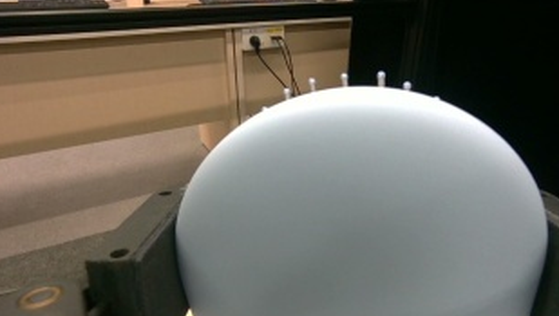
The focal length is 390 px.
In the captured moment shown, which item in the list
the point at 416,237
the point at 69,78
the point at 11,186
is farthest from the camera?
the point at 11,186

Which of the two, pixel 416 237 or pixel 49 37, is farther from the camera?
pixel 49 37

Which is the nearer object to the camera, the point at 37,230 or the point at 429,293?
the point at 429,293

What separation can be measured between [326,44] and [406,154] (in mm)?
1719

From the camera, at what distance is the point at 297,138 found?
0.072 metres

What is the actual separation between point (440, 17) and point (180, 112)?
98.4 centimetres

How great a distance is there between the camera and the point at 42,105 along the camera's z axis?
4.400ft

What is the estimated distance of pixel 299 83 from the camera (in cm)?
172.1

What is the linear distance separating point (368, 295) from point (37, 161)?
2379 millimetres

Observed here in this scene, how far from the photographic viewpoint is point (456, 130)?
71 mm

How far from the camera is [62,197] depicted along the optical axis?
1.780 m

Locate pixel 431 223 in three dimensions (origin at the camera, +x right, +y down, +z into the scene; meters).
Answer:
(0.028, 0.012, 0.069)

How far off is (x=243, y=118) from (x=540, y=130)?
1085mm

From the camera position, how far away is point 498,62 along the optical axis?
41.03 inches

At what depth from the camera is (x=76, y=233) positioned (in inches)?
60.90

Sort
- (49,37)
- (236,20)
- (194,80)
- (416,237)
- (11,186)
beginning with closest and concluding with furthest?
(416,237)
(49,37)
(236,20)
(194,80)
(11,186)

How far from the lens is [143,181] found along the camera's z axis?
1.897m

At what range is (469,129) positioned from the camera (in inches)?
2.85

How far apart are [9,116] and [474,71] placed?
143.3 centimetres

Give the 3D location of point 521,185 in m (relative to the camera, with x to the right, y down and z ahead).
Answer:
(0.047, 0.005, 0.072)

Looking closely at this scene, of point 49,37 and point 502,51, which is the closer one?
point 49,37

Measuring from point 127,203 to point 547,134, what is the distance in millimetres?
1571

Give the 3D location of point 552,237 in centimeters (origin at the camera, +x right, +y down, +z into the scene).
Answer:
(5.6, 1.6, 7.5)
